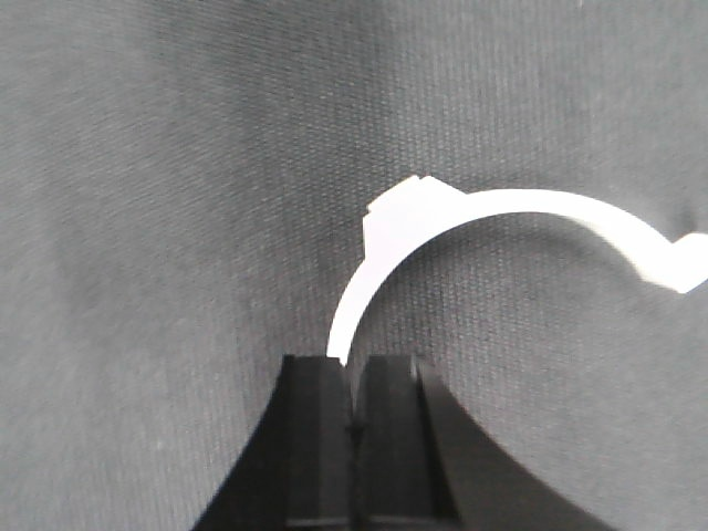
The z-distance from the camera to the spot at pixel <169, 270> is 6.5 inches.
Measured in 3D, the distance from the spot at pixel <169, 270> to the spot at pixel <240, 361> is 1.4 inches.
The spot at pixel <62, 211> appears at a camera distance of 6.4 inches.
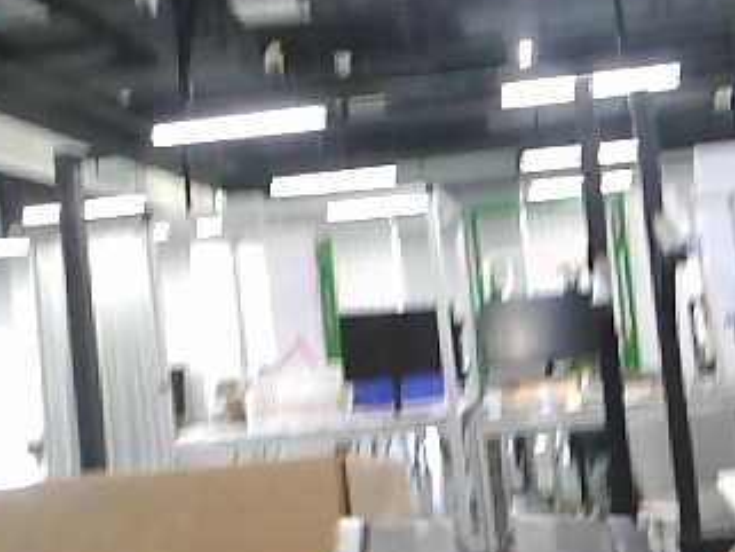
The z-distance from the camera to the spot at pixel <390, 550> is 4.1 inches.
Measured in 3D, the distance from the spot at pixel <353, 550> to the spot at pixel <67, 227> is 80.6 inches.
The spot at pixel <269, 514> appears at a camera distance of 40.1 inches.
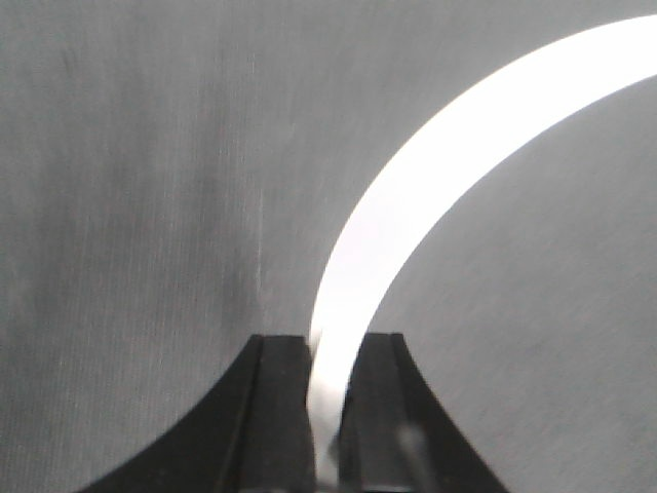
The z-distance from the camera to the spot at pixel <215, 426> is 3.1 inches.
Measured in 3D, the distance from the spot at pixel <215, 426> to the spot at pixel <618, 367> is 11.2 inches.
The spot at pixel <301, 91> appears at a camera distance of 12.1 inches.
